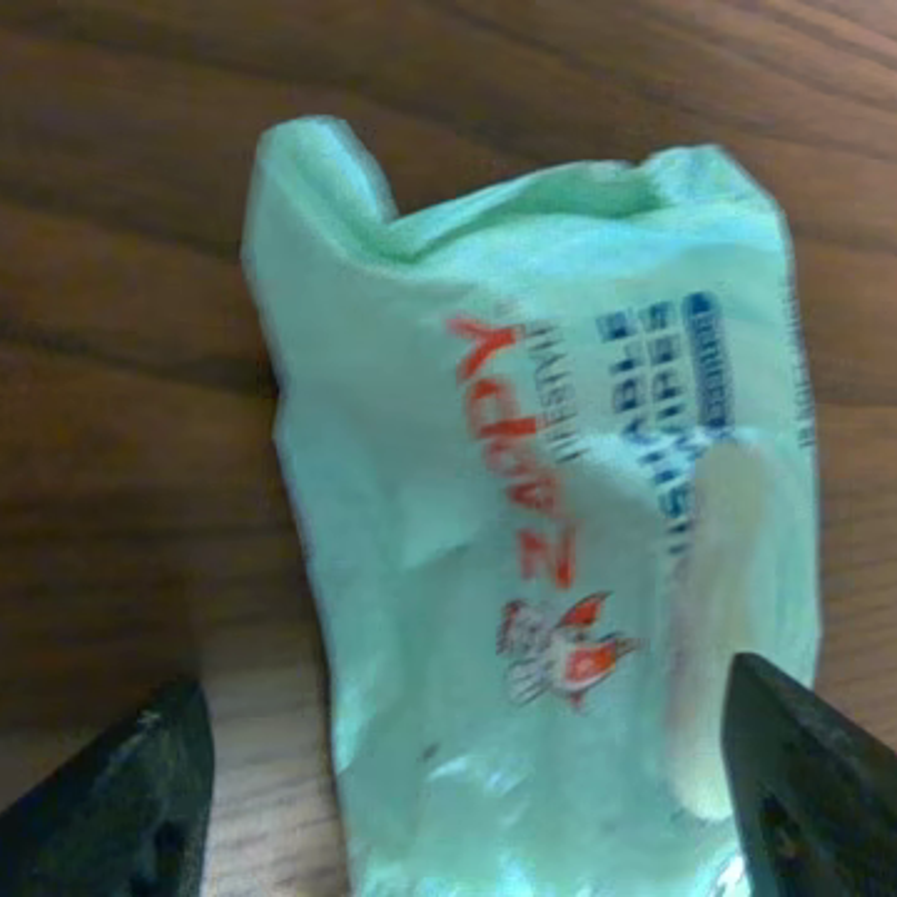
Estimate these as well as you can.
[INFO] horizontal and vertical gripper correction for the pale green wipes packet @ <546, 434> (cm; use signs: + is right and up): 1, 4
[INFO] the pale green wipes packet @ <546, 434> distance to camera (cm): 8
